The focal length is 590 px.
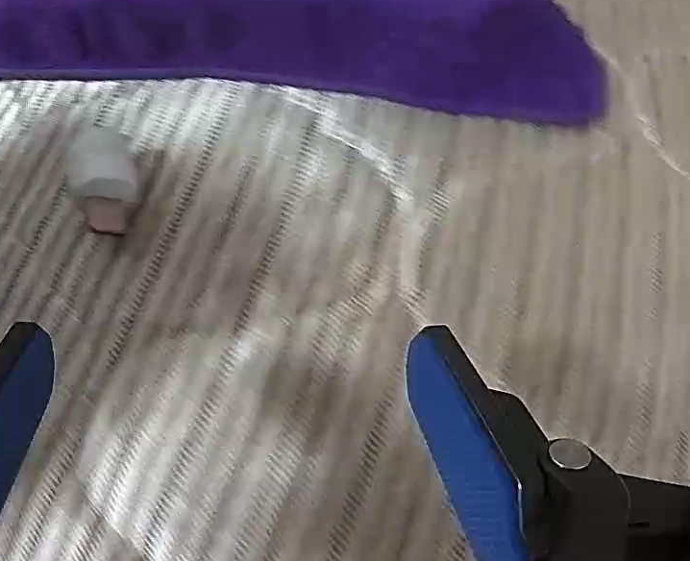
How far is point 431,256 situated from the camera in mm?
180

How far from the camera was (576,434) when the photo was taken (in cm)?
16.0

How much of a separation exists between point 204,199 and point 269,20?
0.063m

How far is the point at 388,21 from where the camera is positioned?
17.4 cm

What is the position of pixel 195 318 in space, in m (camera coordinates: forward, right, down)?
(0.174, -0.044, 0.012)

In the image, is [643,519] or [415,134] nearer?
[643,519]

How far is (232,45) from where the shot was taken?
0.621 ft

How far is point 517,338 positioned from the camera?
0.559ft

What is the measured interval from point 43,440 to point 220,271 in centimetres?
7.7

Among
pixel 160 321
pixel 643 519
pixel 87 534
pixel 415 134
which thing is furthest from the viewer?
pixel 415 134

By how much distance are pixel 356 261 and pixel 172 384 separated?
0.216ft

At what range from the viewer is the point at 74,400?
0.163 meters

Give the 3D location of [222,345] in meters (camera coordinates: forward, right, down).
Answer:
(0.170, -0.035, 0.019)

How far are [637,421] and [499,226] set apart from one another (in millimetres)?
76

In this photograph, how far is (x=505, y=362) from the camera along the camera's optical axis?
0.551 ft

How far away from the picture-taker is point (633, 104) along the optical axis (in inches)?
7.89

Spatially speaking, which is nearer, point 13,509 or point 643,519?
point 643,519

